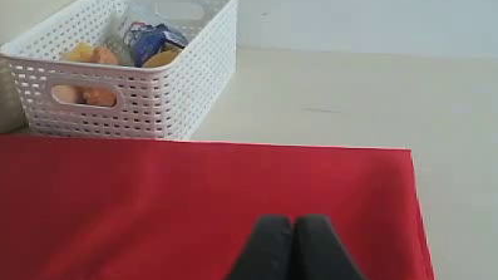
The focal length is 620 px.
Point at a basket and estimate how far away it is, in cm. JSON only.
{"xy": [163, 101], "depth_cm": 48.1}
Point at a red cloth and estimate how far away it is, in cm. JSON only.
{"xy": [53, 260], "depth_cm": 39.4}
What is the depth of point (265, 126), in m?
0.557
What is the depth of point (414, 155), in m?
0.516
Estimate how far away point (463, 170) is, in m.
0.495
